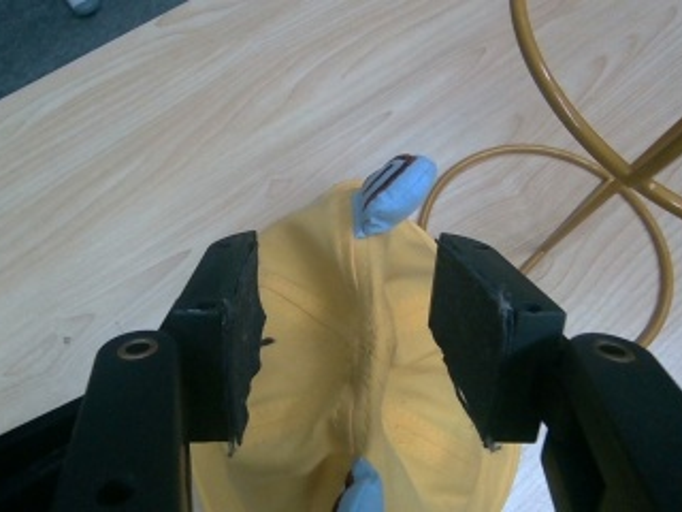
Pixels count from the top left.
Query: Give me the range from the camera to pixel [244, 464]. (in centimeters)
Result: ~16.2 centimeters
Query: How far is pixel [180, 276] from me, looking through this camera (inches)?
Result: ~11.5 inches
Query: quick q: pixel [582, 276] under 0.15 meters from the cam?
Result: no
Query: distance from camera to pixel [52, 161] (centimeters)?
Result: ~31.8 centimeters
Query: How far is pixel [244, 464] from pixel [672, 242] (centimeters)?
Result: ~30.5 centimeters
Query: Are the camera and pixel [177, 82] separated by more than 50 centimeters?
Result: no
